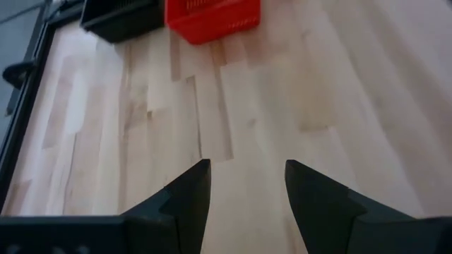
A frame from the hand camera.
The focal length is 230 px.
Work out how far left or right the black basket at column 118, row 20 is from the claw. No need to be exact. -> 8 inches left
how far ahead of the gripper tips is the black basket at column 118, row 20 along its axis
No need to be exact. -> roughly 14 inches
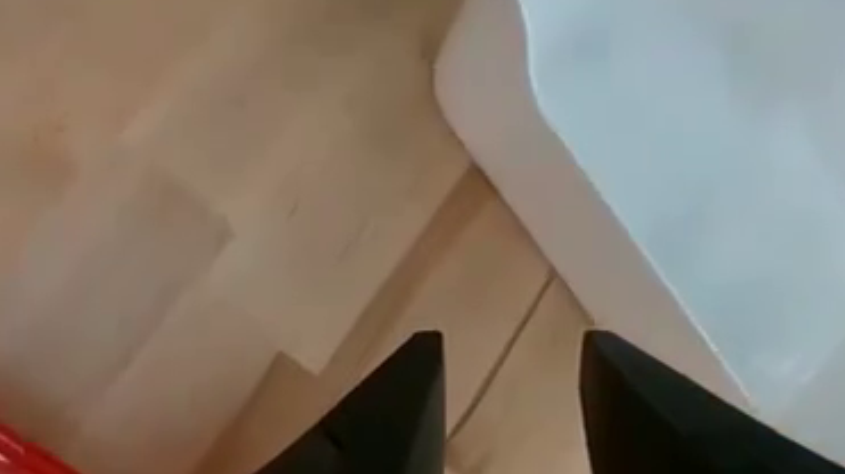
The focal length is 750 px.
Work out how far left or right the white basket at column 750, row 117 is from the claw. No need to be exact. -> 4 inches right
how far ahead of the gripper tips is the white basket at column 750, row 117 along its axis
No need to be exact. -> roughly 8 inches
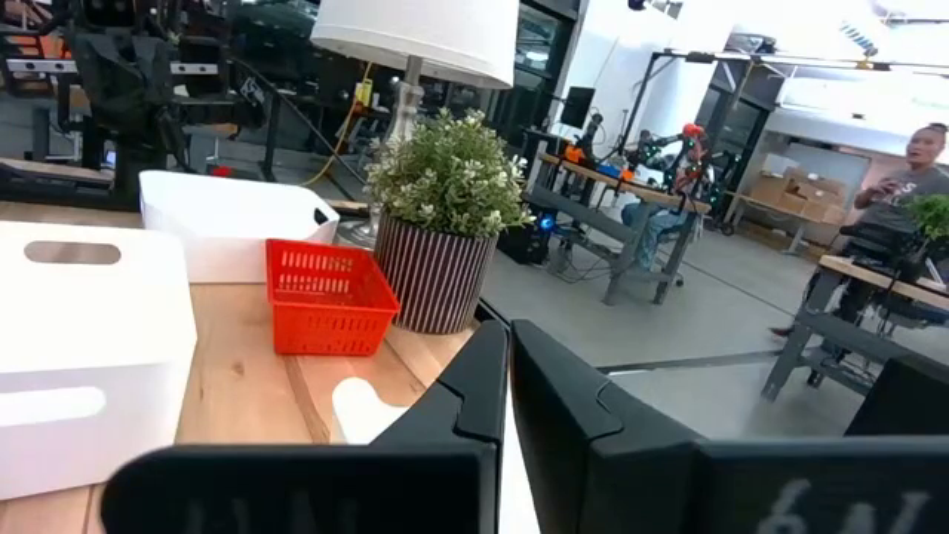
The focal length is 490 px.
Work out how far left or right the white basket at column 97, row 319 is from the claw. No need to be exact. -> 12 inches left
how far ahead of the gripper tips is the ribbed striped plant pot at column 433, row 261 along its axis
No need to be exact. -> roughly 14 inches
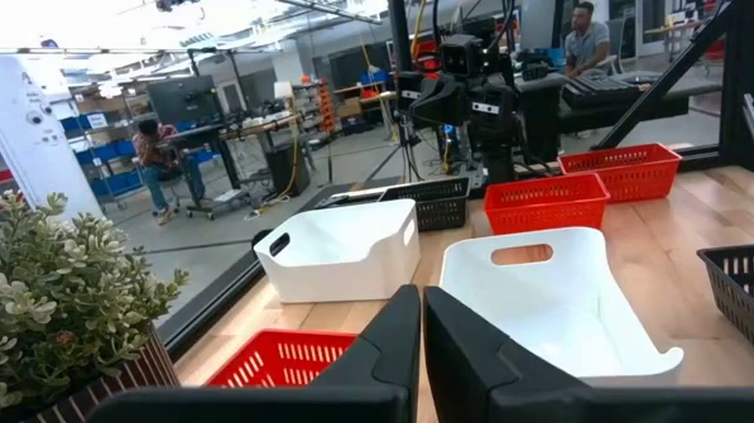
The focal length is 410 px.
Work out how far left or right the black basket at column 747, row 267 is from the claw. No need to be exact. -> 12 inches right
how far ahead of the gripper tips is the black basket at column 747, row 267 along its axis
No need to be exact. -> roughly 9 inches
